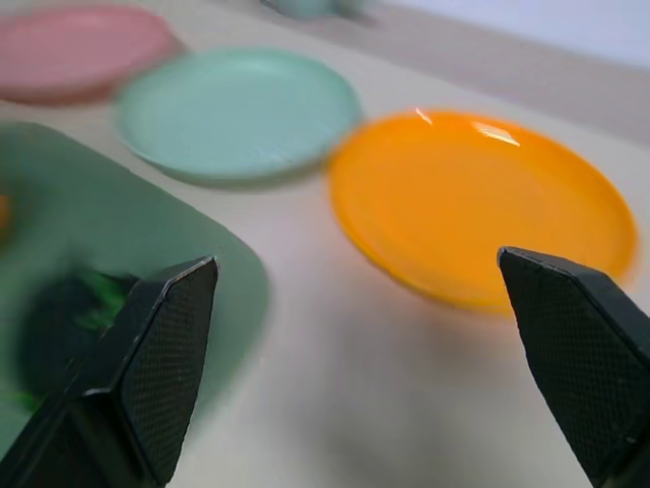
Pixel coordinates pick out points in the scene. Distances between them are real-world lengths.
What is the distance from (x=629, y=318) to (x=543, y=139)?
0.990 ft

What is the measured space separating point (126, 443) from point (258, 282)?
17.5 cm

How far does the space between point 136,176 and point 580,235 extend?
0.314 m

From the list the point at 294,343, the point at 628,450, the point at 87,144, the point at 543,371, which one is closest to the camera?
the point at 628,450

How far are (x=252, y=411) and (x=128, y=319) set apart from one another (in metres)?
0.133

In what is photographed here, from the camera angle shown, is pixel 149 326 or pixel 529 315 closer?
pixel 149 326

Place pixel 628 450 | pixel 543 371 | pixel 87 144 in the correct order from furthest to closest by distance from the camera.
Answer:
pixel 87 144
pixel 543 371
pixel 628 450

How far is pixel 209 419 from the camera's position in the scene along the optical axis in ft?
0.587

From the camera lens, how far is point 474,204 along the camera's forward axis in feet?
0.929

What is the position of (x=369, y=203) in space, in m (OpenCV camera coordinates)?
(0.034, -0.027, 0.274)

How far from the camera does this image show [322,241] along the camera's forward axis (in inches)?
10.20

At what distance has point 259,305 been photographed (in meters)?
0.222

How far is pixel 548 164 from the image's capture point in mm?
308

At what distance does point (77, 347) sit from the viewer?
0.627 feet

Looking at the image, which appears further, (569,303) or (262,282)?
(262,282)

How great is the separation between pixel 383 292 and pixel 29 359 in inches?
7.18

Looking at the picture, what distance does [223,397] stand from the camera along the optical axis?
0.186 m

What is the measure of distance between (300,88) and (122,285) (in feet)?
0.857

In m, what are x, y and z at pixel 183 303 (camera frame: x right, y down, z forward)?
(-0.026, 0.012, 0.077)

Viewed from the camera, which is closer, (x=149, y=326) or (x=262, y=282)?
(x=149, y=326)

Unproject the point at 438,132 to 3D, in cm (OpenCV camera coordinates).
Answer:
(10.0, -9.3, 33.7)

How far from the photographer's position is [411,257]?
0.244 m

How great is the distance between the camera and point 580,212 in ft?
0.899
